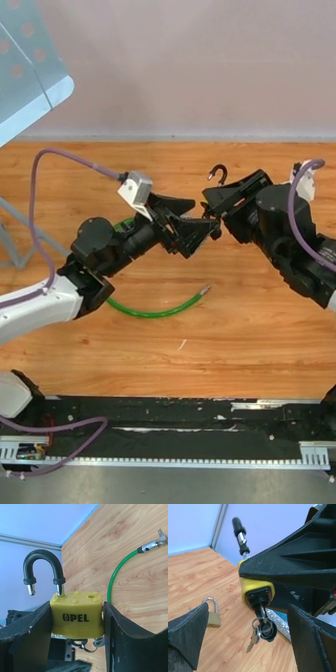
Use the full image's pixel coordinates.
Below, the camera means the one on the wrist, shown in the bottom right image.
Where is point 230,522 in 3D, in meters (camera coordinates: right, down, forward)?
(-0.109, -0.332, 0.764)

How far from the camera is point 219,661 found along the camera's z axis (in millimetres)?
378

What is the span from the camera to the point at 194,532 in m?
0.70

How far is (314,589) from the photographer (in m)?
0.17

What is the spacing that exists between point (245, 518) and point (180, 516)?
0.29m

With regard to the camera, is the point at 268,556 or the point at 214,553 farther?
the point at 214,553

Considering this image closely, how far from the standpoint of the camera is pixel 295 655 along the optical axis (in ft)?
0.40

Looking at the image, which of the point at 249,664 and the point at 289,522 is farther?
the point at 289,522

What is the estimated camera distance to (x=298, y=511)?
0.61 metres

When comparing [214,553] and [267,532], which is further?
[214,553]

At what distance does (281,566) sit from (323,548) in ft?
0.14

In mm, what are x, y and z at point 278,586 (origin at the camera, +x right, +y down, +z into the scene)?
(31, -2, 179)

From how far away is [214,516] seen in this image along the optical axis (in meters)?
0.75

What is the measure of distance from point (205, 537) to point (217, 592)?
36.6cm

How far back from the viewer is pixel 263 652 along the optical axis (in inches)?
17.64

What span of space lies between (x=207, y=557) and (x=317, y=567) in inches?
26.21

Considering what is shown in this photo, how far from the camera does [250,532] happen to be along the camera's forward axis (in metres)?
0.73
